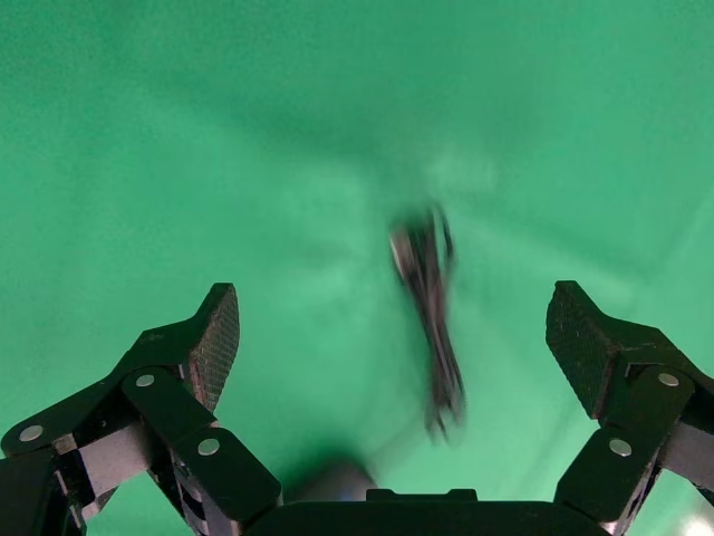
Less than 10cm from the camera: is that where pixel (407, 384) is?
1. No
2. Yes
1

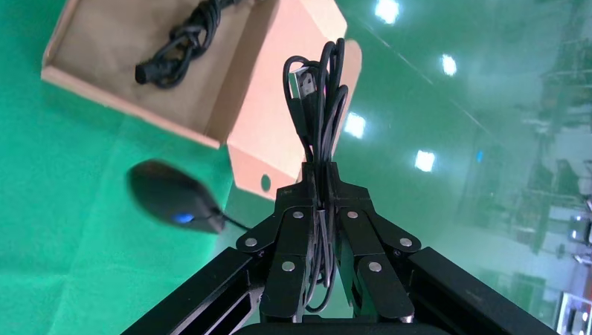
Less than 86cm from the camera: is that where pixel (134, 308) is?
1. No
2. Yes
2

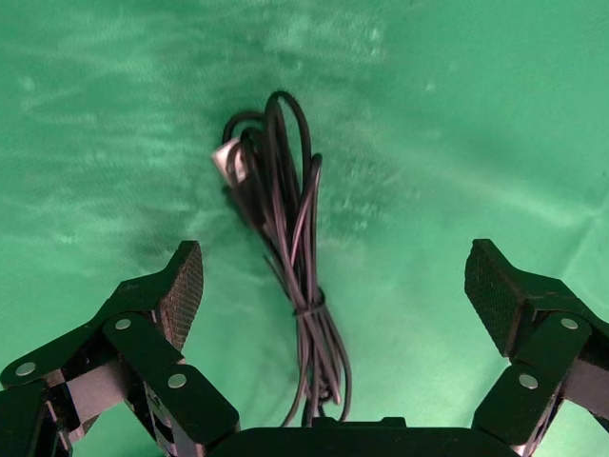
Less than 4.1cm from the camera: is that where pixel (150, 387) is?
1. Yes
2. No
2

